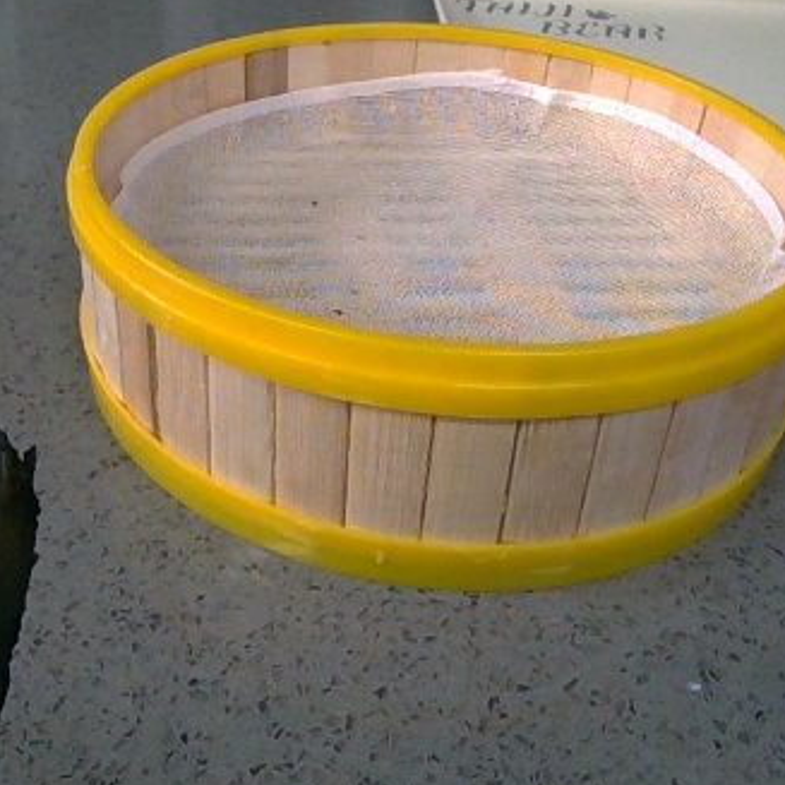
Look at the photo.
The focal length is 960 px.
the round wooden steamer basket near (358, 452) distance along gripper axis = 8cm
